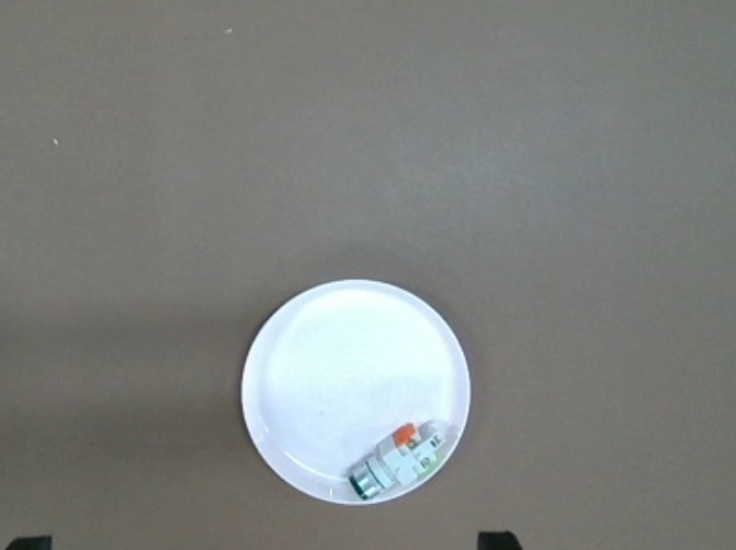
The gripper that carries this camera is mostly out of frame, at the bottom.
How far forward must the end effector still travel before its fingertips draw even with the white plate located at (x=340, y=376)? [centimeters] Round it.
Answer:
42 centimeters
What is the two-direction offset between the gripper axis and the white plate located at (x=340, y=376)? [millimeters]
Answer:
right 37 millimeters / down 64 millimeters
